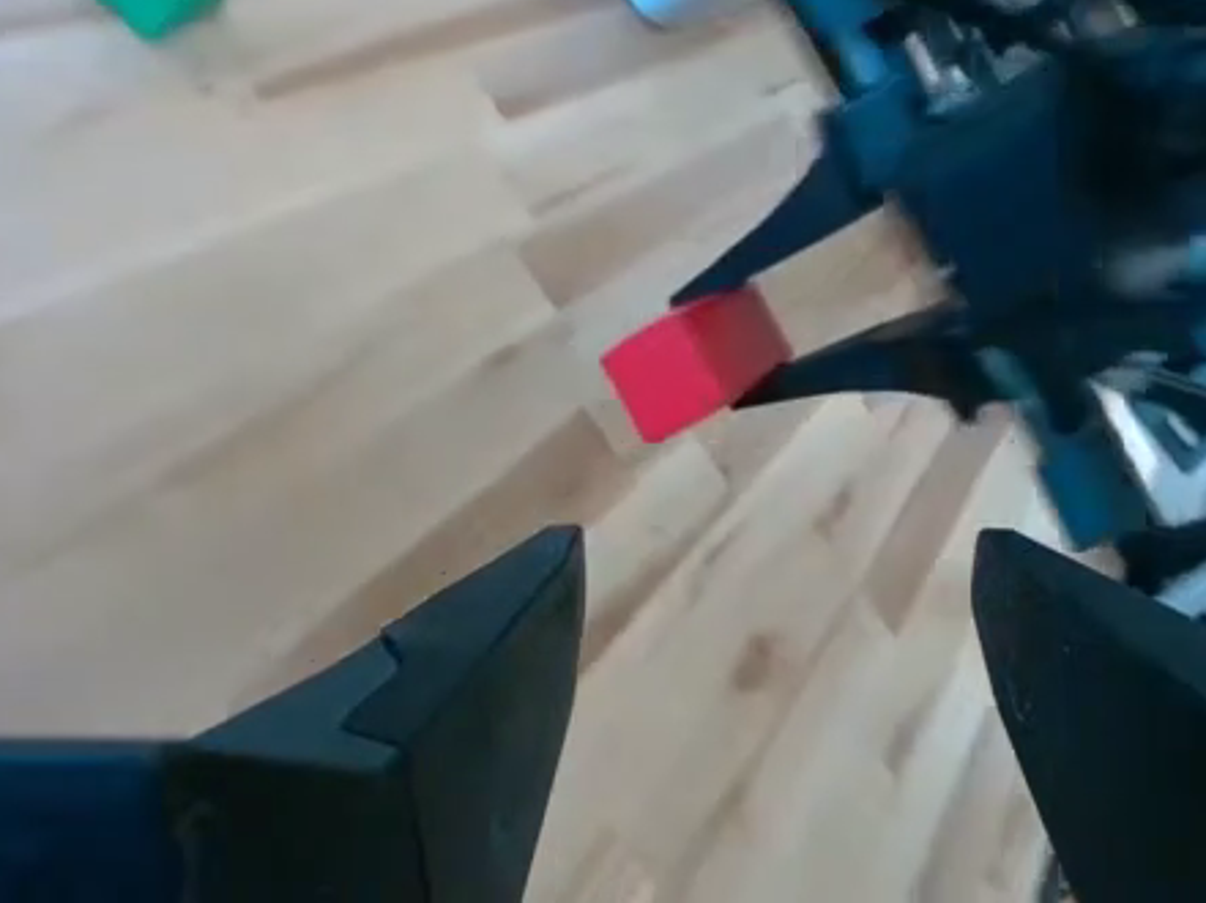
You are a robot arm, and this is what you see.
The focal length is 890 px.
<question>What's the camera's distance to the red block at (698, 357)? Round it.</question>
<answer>About 23 cm.</answer>
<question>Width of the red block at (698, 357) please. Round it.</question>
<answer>That'd be about 3 cm.</answer>
